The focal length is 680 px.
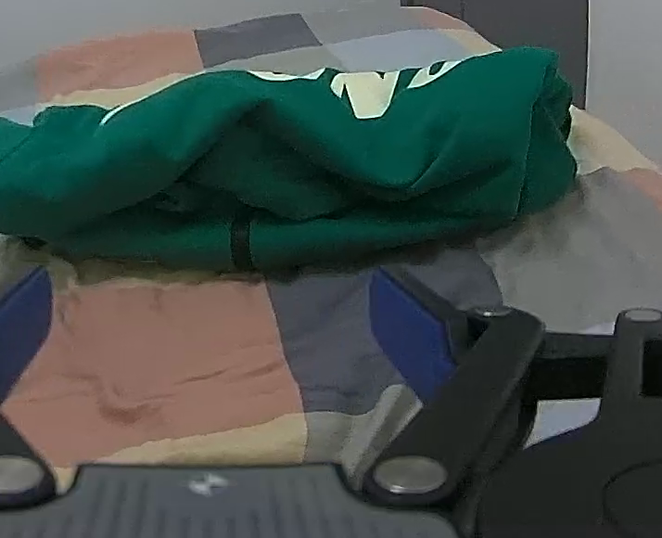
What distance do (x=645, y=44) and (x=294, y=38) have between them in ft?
2.272

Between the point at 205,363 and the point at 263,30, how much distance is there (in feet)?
2.079

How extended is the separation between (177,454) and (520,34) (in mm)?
1452

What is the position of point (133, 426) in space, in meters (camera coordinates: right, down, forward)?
(-0.105, 0.090, 0.367)

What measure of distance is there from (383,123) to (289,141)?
6.3 cm

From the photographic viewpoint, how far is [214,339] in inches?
16.74

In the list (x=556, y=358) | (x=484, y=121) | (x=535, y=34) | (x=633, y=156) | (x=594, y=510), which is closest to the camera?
(x=594, y=510)

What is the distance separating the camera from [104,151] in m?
0.453

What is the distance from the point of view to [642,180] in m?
0.489

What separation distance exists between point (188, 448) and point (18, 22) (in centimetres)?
183.1

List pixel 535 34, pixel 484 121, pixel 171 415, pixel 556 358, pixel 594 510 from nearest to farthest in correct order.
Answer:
1. pixel 594 510
2. pixel 556 358
3. pixel 171 415
4. pixel 484 121
5. pixel 535 34

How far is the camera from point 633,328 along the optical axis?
91 millimetres

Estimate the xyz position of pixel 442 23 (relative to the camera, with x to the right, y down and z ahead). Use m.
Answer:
(0.159, -0.323, 0.885)

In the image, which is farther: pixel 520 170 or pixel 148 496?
pixel 520 170

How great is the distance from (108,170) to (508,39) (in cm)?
136.8

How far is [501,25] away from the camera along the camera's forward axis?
5.257 ft

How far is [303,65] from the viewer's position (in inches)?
31.45

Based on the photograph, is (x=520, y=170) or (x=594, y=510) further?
(x=520, y=170)

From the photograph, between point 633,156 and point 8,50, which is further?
point 8,50

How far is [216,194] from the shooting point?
0.475 meters

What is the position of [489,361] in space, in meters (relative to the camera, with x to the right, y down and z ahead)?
(0.020, 0.012, 0.086)

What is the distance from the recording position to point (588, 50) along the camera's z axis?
1.308m

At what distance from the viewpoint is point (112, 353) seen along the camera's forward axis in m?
0.421
